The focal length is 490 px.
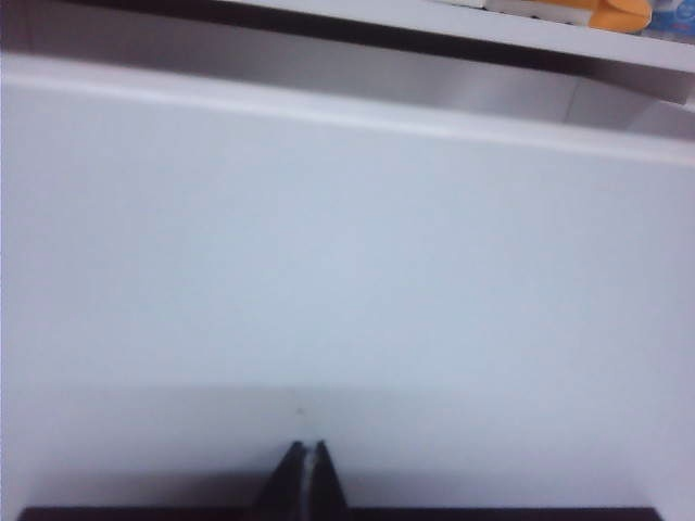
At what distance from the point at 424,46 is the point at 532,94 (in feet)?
0.290

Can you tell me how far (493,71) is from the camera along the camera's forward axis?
353 millimetres

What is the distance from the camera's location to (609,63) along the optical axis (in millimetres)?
359

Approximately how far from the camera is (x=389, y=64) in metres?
0.345

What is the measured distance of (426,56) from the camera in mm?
345

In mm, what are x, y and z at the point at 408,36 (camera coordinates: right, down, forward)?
(35, -154, 337)

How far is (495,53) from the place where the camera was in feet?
1.143

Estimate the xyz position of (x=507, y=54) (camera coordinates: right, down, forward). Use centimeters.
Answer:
(10.6, -14.6, 35.0)

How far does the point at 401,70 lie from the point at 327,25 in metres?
0.058

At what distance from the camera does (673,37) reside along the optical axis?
460 mm

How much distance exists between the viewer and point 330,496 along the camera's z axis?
81mm

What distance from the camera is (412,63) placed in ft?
1.135

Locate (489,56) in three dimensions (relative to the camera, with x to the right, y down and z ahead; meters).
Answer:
(0.093, -0.144, 0.349)

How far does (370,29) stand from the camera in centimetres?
33.3
